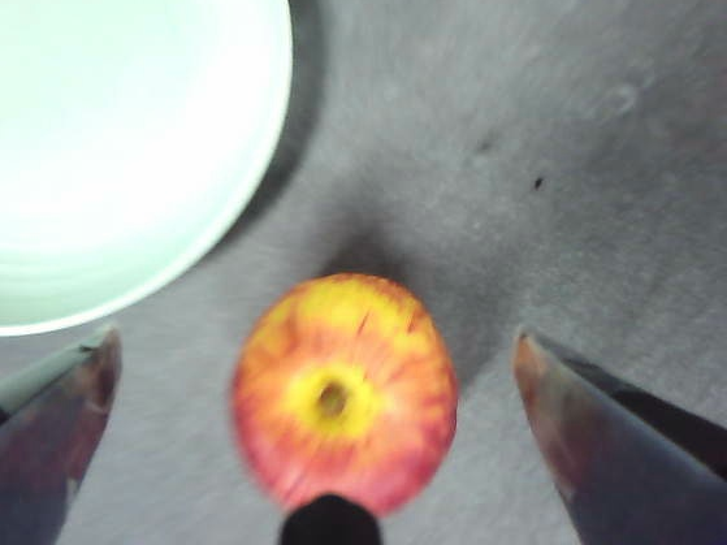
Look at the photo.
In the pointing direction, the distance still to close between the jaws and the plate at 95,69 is 118mm.
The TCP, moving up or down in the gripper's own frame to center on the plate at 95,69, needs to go 49mm up.
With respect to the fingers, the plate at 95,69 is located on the left.
